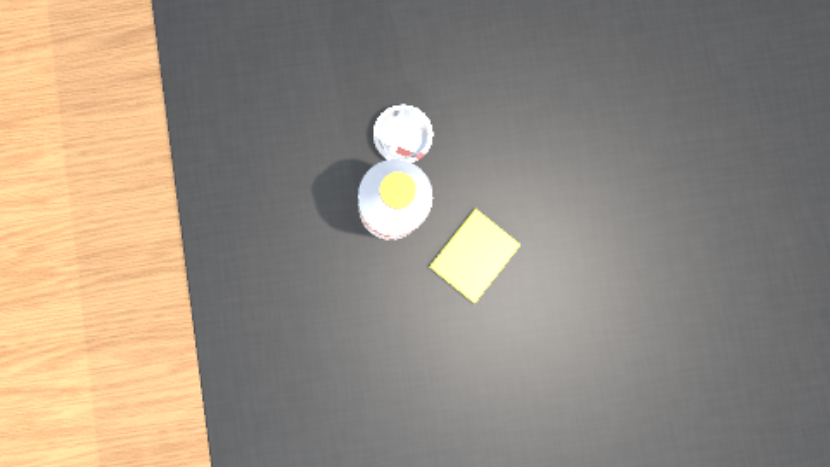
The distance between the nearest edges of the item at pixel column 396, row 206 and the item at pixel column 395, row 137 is 1.0 centimeters.
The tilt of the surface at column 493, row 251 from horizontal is 0 deg.
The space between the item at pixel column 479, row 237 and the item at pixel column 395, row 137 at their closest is 7.4 centimeters.
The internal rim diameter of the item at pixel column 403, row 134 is 5.1 centimeters.
